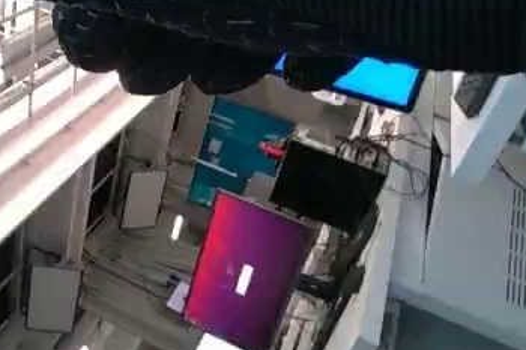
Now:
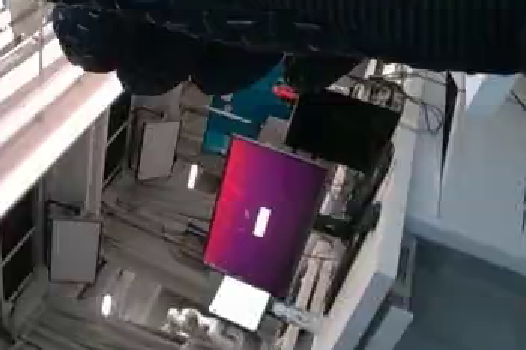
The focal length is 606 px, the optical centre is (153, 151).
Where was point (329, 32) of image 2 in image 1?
on the gripper
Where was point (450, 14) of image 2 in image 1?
on the gripper
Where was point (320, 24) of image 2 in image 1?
on the gripper
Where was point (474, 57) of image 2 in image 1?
on the gripper
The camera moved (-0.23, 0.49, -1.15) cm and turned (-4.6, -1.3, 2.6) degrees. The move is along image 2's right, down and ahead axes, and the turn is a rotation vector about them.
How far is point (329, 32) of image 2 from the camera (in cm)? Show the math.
Match in image 1: it moves with the camera, so can't triangulate
Depth by eye ≈ 6.7 cm
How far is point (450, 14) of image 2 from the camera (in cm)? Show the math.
Match in image 1: it moves with the camera, so can't triangulate
Depth by eye ≈ 6.0 cm
